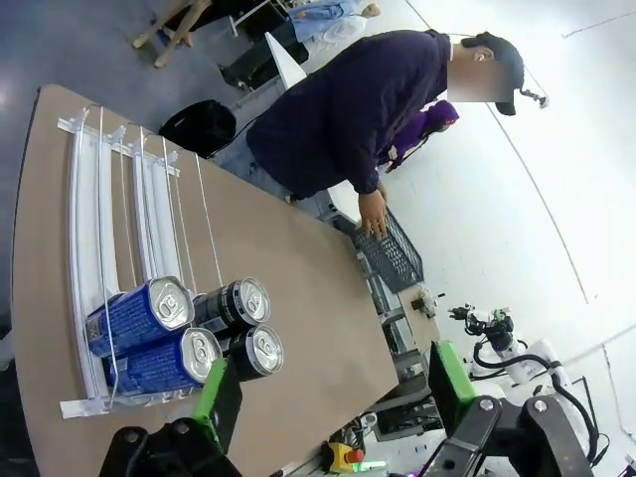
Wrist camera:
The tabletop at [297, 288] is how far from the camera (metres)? ~0.848 metres.
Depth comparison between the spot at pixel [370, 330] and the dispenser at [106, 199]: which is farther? The spot at pixel [370, 330].
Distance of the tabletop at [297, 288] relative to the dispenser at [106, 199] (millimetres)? ~507 millimetres.
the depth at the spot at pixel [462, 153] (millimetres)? ~4894 millimetres.
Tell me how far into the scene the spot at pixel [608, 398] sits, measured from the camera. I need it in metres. ~3.147 metres.
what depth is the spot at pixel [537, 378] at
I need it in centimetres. ~108.0 centimetres.
